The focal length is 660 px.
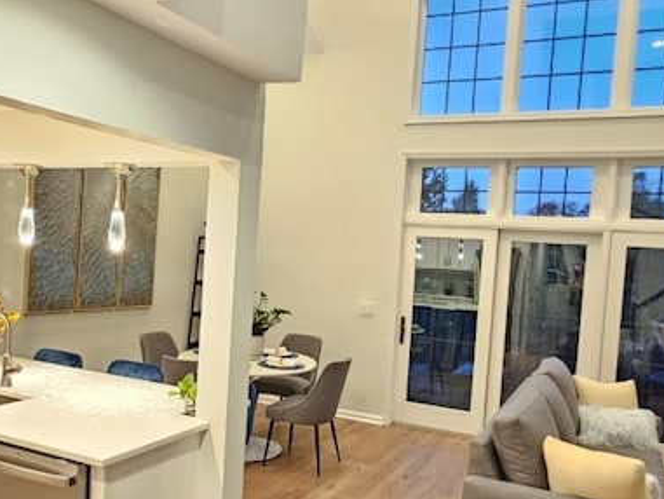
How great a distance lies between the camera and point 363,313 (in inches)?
254

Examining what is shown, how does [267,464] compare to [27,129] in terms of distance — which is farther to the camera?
[267,464]

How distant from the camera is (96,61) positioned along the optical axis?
6.65 ft

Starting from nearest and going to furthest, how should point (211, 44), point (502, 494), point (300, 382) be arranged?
point (211, 44) < point (502, 494) < point (300, 382)

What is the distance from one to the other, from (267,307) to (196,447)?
4.14 meters

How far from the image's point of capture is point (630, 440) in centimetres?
432

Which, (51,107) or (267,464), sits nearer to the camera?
(51,107)

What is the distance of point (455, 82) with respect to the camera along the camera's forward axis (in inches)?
251

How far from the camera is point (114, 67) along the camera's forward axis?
2102 mm

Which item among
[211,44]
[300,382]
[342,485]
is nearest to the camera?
[211,44]

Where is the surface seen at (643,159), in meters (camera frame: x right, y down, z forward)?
(2.54, -0.72, 5.56)

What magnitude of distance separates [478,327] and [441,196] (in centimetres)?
128

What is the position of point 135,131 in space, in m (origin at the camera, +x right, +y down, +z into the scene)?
(-0.67, -0.39, 2.21)

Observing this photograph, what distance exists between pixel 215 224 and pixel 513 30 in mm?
4337

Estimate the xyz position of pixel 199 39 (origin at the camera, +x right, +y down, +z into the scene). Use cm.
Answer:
(-47, -73, 233)

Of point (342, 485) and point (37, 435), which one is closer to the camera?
point (37, 435)

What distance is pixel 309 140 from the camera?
265 inches

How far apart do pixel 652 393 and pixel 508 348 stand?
3.98 feet

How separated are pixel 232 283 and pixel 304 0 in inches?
47.1

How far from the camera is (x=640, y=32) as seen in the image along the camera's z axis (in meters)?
5.71

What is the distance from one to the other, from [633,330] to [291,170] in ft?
11.5

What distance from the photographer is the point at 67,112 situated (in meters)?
1.91

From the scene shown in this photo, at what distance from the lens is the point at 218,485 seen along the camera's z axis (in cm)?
274
